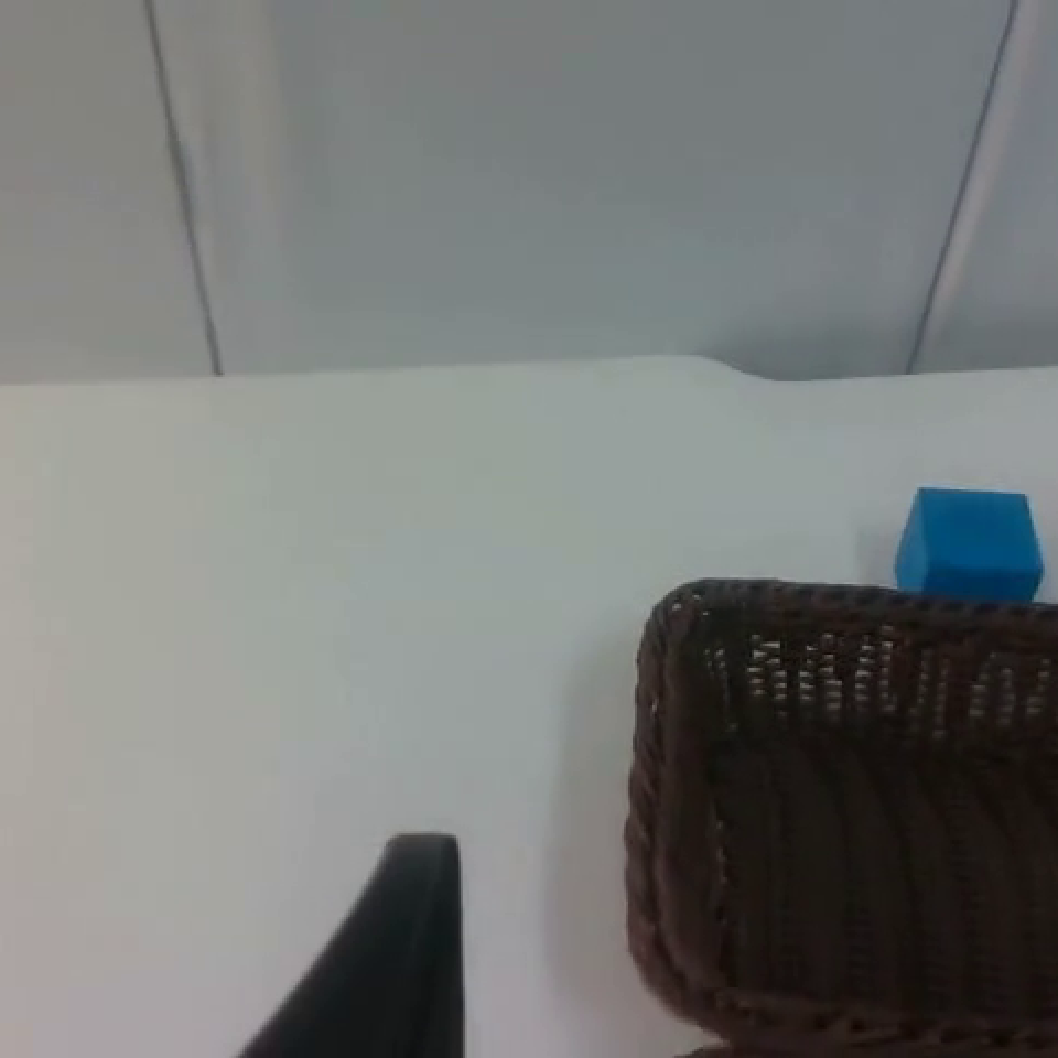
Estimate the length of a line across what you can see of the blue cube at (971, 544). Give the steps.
Real span ≈ 6.0 cm
Opposite edges: (901, 540), (1040, 549)
Apparent span = √((1040 − 901)² + (549 − 540)²) = 139 px
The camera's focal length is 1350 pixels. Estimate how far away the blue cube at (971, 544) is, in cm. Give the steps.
Distance = focal length × real span / apparent span = 1350 × 6.0 / 139 = 58.3 cm
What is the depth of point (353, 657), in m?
0.603
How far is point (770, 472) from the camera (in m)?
0.694
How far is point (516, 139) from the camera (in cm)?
65.6
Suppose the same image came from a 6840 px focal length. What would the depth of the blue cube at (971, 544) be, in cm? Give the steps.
Distance = focal length × real span / apparent span = 6840 × 6.0 / 139 = 295.3 cm
